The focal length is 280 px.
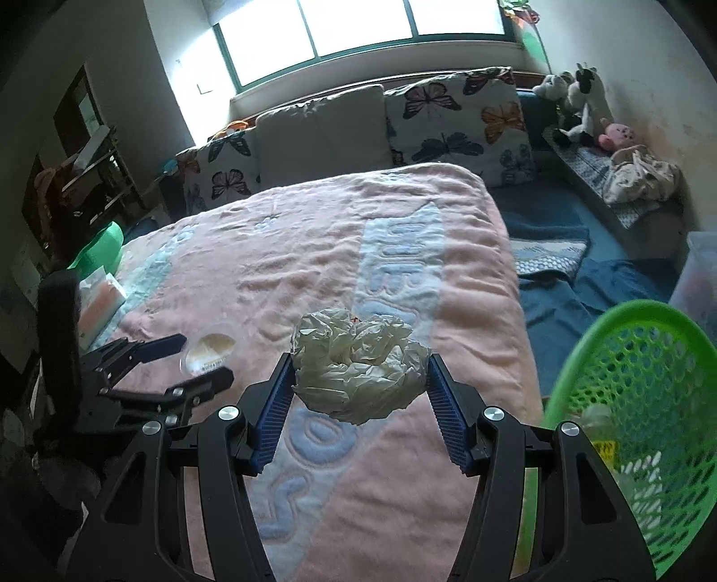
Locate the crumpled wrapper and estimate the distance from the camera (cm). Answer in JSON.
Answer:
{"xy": [358, 366], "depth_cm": 10.6}

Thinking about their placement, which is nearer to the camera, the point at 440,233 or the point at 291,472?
the point at 291,472

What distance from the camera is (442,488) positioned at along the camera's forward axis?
0.413 ft

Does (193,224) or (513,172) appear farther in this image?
(513,172)

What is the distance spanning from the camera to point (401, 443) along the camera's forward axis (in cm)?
15.4

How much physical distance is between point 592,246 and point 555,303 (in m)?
0.297

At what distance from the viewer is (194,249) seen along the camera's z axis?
439 millimetres

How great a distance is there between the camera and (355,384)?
0.102 metres

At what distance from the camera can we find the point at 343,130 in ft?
3.063

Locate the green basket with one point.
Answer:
(628, 403)

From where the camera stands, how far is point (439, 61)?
4.005ft

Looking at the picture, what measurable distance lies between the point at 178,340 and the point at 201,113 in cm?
176.4

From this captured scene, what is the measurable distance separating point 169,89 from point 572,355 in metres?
1.914

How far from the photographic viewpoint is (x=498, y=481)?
0.147 ft

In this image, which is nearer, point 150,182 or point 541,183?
point 541,183

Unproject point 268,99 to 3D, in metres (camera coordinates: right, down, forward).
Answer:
(-0.646, -1.329, 1.524)

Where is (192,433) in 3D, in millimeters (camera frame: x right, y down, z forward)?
(-51, 43, 63)

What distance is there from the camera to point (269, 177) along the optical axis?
3.607 feet

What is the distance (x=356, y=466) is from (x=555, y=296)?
1.903 feet
